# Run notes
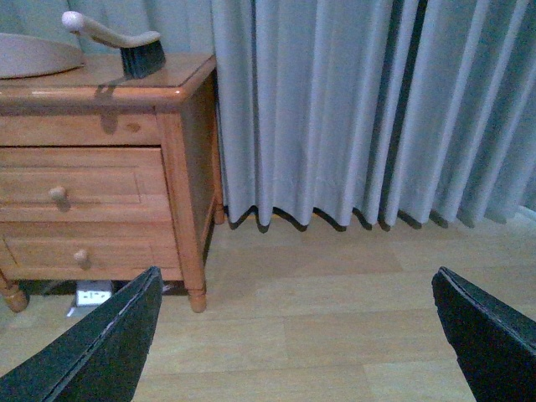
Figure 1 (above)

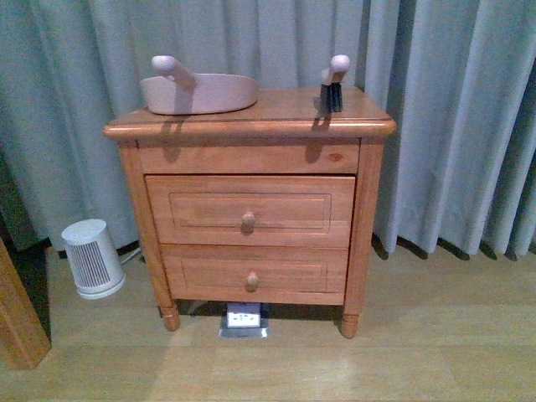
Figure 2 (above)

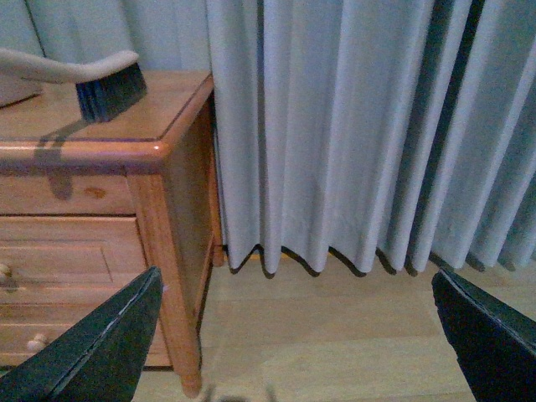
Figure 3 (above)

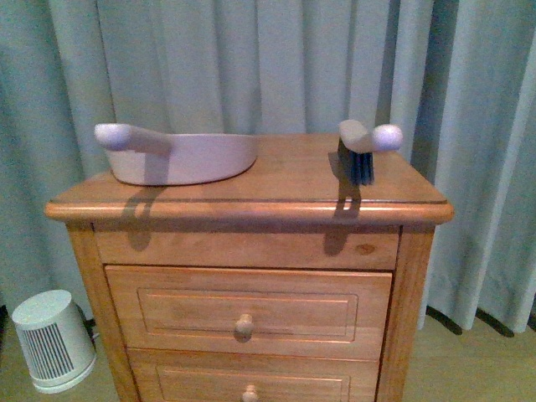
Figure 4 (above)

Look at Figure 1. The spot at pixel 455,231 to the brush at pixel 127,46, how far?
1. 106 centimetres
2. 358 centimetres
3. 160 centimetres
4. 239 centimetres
1
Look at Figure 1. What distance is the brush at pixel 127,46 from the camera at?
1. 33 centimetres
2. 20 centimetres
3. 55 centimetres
3
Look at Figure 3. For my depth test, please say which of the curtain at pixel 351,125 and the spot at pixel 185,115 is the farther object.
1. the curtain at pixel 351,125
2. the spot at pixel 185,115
1
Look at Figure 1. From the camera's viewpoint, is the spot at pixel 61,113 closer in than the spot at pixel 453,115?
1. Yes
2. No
1
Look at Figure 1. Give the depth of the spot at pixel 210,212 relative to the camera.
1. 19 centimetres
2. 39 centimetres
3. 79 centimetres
3
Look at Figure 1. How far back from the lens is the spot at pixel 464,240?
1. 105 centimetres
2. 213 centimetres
1
